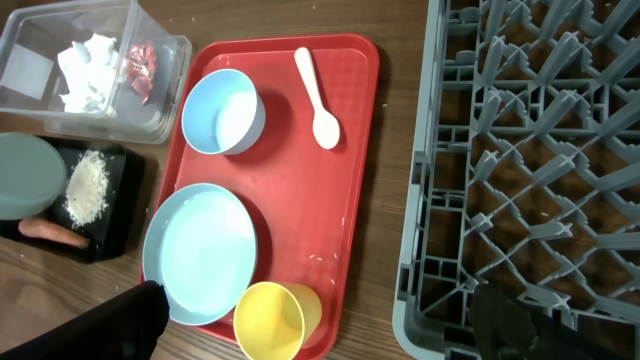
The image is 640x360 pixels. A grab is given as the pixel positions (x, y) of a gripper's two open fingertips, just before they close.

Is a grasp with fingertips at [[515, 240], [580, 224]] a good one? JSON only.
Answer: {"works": true}

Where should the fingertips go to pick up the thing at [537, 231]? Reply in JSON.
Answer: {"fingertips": [[532, 218], [552, 248]]}

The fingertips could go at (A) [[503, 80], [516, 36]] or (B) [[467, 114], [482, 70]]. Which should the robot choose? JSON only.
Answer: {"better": "A", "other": "misses"}

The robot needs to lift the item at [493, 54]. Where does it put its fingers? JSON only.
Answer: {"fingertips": [[462, 49], [525, 64]]}

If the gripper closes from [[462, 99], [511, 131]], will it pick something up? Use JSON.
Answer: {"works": true}

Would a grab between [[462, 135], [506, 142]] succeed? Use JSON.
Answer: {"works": false, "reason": "misses"}

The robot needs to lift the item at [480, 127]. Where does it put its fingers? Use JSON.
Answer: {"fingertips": [[469, 113], [507, 116]]}

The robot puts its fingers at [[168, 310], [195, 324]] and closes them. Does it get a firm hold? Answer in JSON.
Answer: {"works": false, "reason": "finger_hits_object"}

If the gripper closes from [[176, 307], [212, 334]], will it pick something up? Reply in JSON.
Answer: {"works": false, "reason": "slips"}

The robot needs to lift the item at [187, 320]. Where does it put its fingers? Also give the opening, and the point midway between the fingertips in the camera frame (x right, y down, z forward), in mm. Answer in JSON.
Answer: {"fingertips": [[201, 309], [202, 335]], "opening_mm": 32, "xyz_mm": [-144, 181, 407]}

